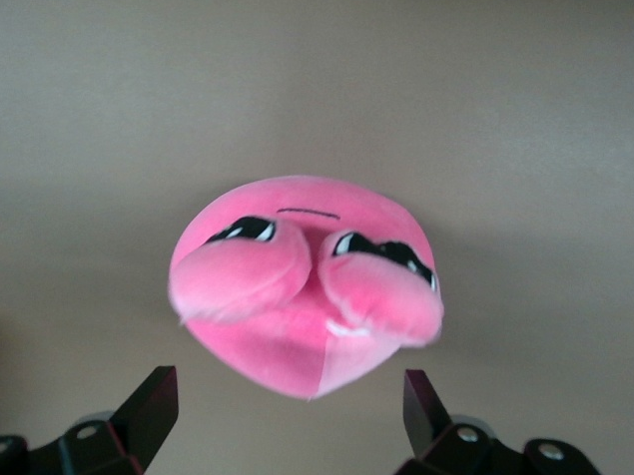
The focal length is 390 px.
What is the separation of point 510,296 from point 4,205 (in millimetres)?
453

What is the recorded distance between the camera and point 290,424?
0.37 metres

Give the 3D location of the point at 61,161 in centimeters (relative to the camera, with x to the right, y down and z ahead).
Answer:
(-21.7, -6.5, 32.8)

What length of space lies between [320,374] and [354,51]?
24.7cm

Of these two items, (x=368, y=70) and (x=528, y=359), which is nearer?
(x=368, y=70)

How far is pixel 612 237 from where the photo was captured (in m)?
0.33

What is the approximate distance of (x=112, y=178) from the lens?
330 mm

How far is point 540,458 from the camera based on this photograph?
93 mm

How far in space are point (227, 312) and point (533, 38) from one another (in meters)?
0.32

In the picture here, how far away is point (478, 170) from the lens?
1.066 feet

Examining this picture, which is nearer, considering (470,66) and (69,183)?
(470,66)

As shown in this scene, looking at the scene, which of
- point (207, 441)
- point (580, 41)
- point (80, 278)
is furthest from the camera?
point (207, 441)

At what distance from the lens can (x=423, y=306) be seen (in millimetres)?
155

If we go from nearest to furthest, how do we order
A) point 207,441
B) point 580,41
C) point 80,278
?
point 580,41, point 80,278, point 207,441

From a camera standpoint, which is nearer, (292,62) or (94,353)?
(292,62)

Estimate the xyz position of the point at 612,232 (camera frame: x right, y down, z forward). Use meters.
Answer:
(0.259, -0.005, 0.332)

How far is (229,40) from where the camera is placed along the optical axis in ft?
1.01

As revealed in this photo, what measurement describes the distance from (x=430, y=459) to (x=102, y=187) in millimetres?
333

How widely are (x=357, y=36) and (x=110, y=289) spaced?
0.30 metres

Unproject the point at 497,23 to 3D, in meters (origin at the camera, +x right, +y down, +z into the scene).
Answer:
(0.144, -0.171, 0.305)

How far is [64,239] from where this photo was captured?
339 mm

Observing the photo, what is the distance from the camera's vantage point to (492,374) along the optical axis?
0.36 meters

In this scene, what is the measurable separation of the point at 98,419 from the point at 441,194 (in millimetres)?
290
